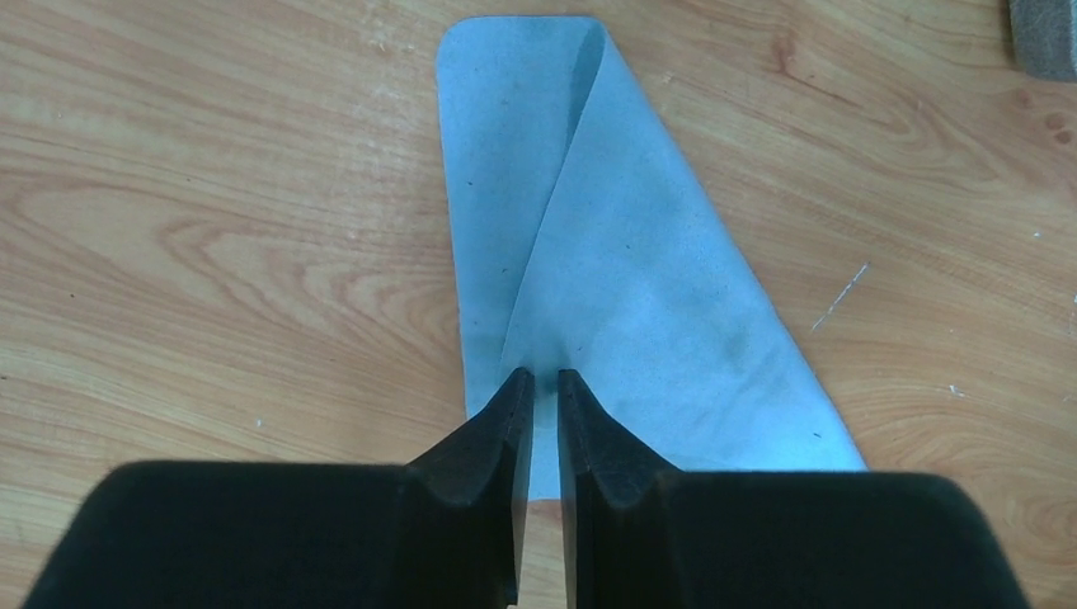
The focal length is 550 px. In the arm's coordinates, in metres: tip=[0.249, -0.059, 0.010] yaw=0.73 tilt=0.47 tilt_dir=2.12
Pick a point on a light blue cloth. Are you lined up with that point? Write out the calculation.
Light blue cloth: pixel (607, 286)
Where the gripper would land: (545, 373)
Error right in the image ~ 0.016 m
Error up in the image ~ 0.027 m
Image right, in the arm's axes = (cos(yaw), sin(yaw)) = (cos(0.73), sin(0.73)) = (0.745, 0.667)
Image up, in the arm's axes = (-sin(yaw), cos(yaw)) = (-0.667, 0.745)
Move = error right * image right + error up * image up = 0.016 * (0.745, 0.667) + 0.027 * (-0.667, 0.745) = (-0.006, 0.031) m
Target = tip + move = (0.249, -0.059) + (-0.006, 0.031) = (0.243, -0.028) m
Length of the move = sqrt((-0.006)**2 + 0.031**2) = 0.032 m
Lined up (within 0.02 m)? 0.032 >= 0.02, so no
